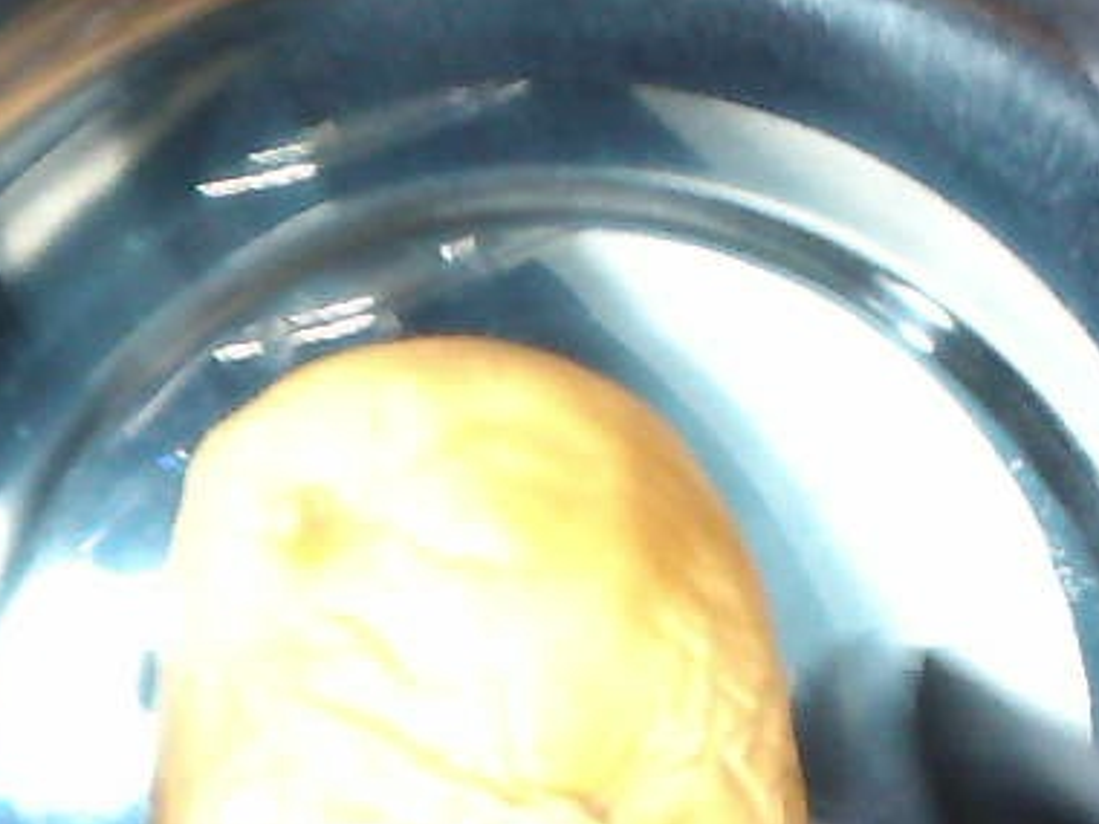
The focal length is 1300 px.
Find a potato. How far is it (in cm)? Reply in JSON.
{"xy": [484, 819], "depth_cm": 8.2}
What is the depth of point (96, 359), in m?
0.157
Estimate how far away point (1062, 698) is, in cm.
15.2
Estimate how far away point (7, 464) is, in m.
0.155
